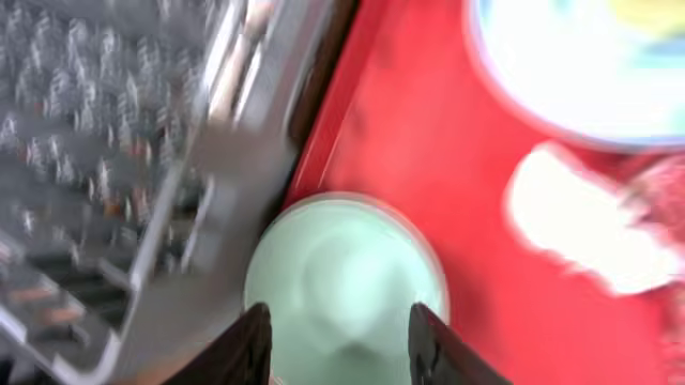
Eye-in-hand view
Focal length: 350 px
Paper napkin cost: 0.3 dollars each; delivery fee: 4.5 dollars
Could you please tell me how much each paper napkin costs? Each paper napkin costs 0.3 dollars.
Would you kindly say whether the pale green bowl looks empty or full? The pale green bowl looks empty.
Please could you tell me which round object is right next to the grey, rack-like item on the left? The pale green bowl is right next to the grey, rack-like item.
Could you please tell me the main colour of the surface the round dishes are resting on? Bright red
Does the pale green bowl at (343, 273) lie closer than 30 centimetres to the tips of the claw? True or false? True
